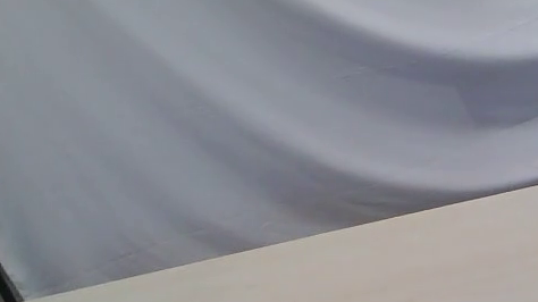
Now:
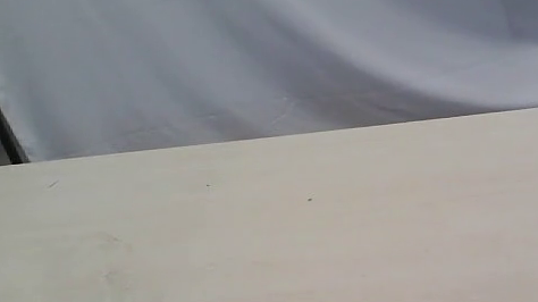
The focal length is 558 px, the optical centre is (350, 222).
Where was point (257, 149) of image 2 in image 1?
[242, 263]
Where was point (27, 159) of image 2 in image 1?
[21, 297]
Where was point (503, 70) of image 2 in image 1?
[473, 156]
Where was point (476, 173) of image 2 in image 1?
[454, 263]
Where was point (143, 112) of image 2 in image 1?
[133, 235]
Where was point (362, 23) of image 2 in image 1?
[335, 129]
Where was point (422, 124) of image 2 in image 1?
[399, 220]
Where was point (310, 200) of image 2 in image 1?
out of view
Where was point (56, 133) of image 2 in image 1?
[48, 265]
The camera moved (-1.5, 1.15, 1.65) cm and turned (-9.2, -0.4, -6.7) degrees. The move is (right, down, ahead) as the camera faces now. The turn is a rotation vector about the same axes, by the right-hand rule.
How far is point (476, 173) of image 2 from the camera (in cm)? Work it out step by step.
Same point in image 1: (454, 263)
Lens distortion: small
Corrected for the turn = (454, 263) rotated by (9.2, 0.4, 6.7) degrees = (458, 186)
Parallax in x = 458 - 476 = -18 px
Pixels from centre = 458 - 350 = 108 px
Depth = (focal length * move right - pixels from centre * move ahead) / parallax = (558 * (-1.5) - 108 * 1.65) / (-18) = (-837 - 178.2) / (-18) = -1015.2 / (-18) = 56.4 cm
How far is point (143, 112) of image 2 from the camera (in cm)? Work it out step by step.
Same point in image 1: (133, 235)
Lens distortion: small
Corrected for the turn = (133, 235) rotated by (9.2, 0.4, 6.7) degrees = (140, 120)
Parallax in y = 120 - 112 = 8 px, too small to triangulate
Estimated depth ≈ 128.3 cm
